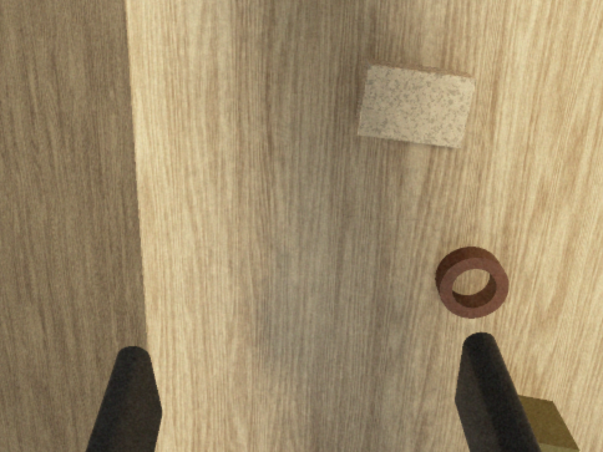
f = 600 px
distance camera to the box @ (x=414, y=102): 372 mm
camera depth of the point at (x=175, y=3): 382 mm
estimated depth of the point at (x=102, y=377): 1528 mm
